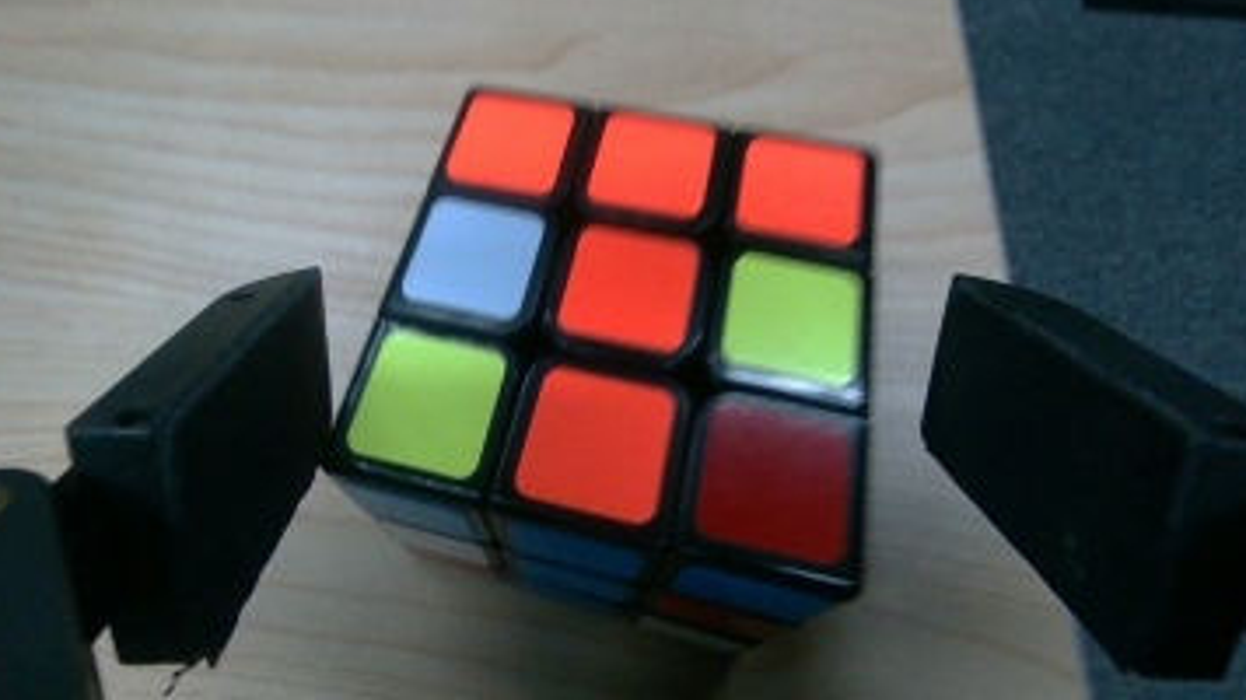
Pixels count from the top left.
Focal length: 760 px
**Question:** Would you say the puzzle cube located at <600, 432> is wider than 30 millimeters?
**Answer:** yes

**Question:** Can you tell how far the puzzle cube located at <600, 432> is from the camera (mm)? Digits only.
**Answer:** 95

